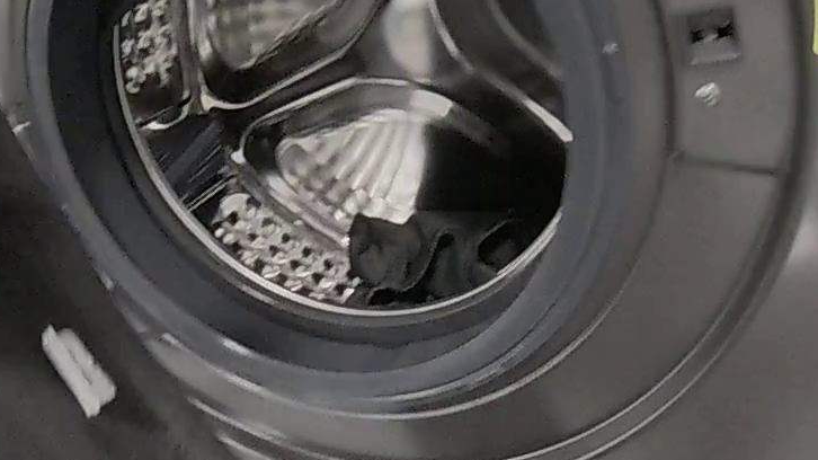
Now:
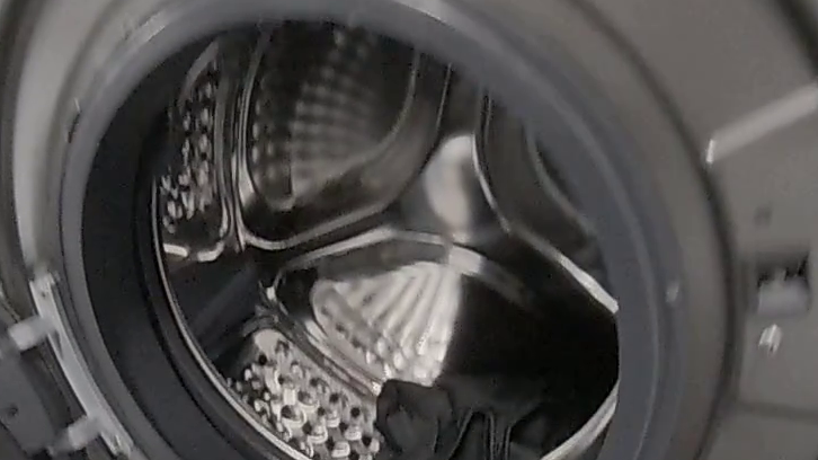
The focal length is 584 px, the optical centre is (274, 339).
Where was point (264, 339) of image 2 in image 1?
[233, 200]
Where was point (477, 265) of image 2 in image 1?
[442, 109]
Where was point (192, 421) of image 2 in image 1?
[169, 259]
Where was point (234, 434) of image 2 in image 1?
[212, 271]
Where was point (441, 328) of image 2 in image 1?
[408, 181]
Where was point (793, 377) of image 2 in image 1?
[733, 130]
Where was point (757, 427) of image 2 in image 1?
[704, 181]
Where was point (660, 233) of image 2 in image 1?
out of view
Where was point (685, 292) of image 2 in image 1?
[623, 49]
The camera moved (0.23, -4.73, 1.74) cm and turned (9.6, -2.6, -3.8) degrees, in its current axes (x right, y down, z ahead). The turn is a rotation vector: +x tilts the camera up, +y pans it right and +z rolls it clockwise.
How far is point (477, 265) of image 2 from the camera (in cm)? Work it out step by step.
Same point in image 1: (442, 109)
Lens distortion: too large to triangulate
Depth by eye ≈ 50.1 cm
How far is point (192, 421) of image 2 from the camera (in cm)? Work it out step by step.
Same point in image 1: (169, 259)
Lens distortion: small
Without the rotation = (169, 259) rotated by (-9.6, 2.6, 3.8) degrees = (199, 352)
Shift in y = 352 - 421 = -69 px
Pixels from centre = 352 - 339 = 13 px
Depth = (focal length × move down - pixels from centre × move ahead) / shift = (584 × (-4.73) - 13 × 1.74) / (-69) = (-2762.32 - 22.62) / (-69) = -2784.94 / (-69) = 40.4 cm
